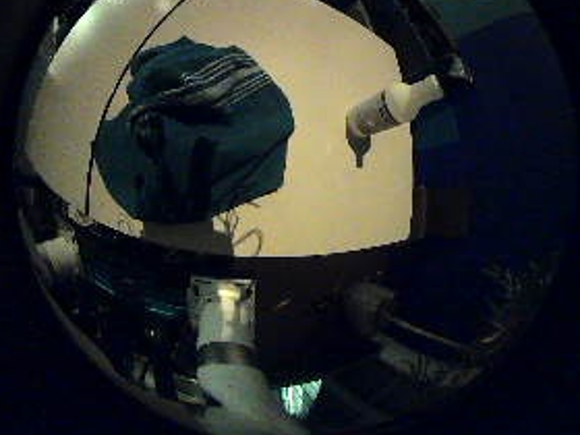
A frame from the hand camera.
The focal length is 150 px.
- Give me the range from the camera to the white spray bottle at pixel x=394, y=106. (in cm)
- 19.0 cm
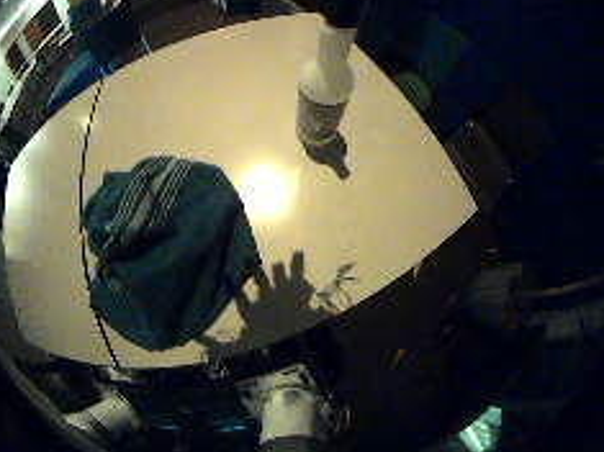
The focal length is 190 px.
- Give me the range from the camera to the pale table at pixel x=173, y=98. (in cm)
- 34.4 cm
